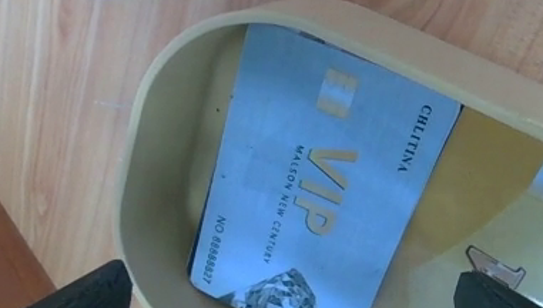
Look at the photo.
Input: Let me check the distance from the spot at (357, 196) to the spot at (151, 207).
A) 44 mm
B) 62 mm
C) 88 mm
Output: B
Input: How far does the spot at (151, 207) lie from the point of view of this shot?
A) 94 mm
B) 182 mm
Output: B
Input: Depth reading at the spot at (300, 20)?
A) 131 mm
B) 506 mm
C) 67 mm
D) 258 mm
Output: A
